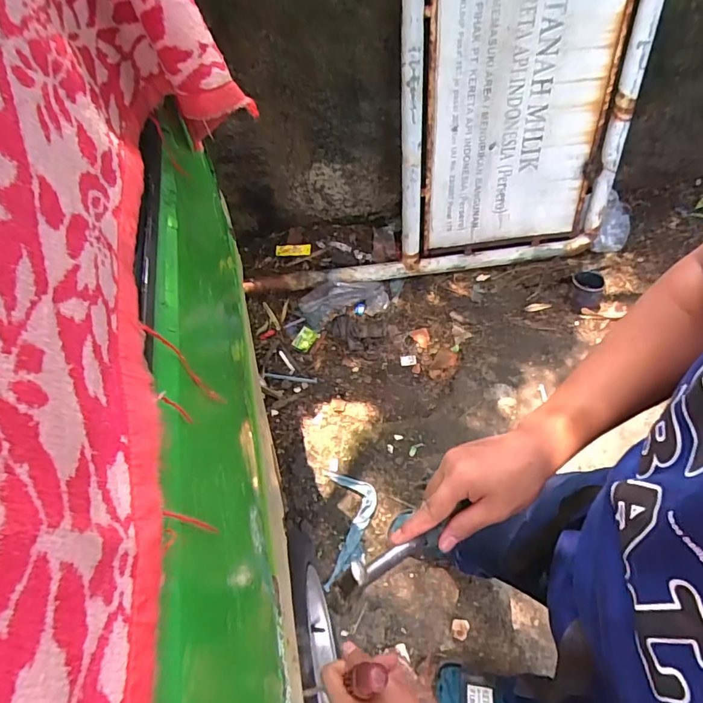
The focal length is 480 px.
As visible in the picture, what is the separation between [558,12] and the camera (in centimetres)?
119.6

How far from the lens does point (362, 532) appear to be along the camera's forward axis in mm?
1218

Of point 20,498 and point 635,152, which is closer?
point 20,498

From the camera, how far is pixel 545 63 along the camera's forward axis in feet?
4.16

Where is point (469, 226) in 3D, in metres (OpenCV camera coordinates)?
(0.385, -0.407, 1.554)

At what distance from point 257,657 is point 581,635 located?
0.89 meters

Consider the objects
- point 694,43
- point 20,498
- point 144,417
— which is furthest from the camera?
point 694,43

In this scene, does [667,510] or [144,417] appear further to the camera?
[144,417]

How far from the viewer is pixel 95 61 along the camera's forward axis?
1.554ft

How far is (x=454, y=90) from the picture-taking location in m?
1.28

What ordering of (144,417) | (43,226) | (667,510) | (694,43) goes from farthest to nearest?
(694,43)
(144,417)
(43,226)
(667,510)

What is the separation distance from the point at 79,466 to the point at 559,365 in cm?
138.3

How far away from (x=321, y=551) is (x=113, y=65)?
1082mm

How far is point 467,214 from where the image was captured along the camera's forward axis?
1528 millimetres

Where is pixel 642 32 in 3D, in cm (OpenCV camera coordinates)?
(74.5, -81.6, 122.4)

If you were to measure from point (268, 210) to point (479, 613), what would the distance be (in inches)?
52.87

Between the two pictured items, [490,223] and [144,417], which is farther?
[490,223]

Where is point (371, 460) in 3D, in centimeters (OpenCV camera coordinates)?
(5.6, 29.9, 131.6)

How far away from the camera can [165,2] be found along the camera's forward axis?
0.45m

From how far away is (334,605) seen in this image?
3.705 feet

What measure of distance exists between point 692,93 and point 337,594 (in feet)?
5.84

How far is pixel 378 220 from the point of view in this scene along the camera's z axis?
173.2 centimetres

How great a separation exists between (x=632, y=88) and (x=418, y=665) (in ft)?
5.15
